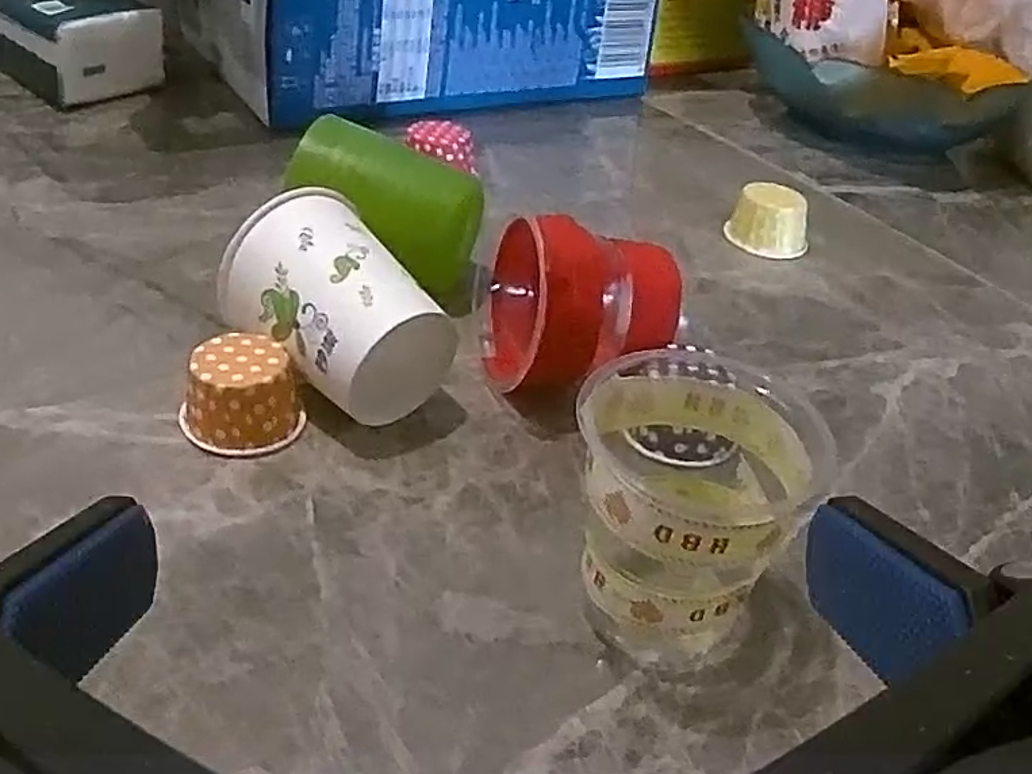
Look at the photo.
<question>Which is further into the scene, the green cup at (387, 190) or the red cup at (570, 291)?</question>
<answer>green cup</answer>
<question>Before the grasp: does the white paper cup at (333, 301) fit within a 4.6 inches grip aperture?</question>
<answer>Yes.</answer>
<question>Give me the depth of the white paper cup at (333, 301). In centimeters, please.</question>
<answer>36.8</answer>
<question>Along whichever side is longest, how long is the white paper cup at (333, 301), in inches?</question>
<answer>3.9</answer>
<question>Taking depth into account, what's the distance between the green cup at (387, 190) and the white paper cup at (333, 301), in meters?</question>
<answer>0.095</answer>
